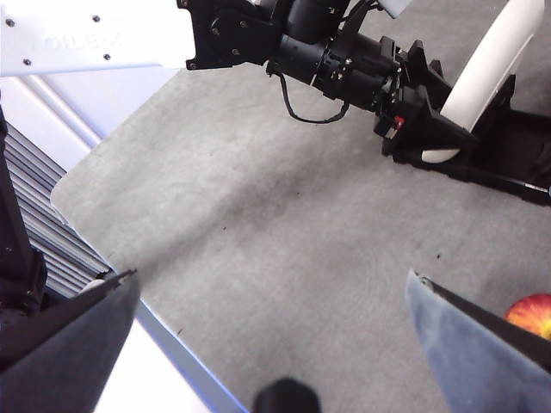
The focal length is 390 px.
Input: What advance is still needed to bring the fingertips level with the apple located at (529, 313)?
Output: Estimated 139 mm.
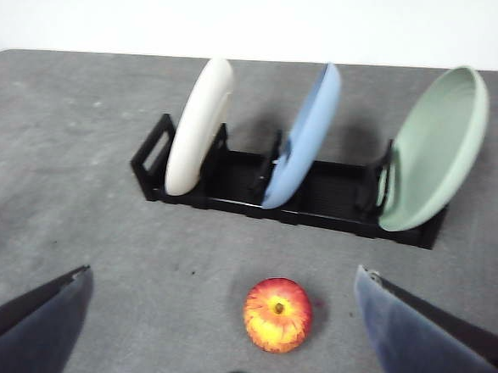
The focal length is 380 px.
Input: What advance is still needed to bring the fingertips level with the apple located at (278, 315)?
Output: Estimated 195 mm.
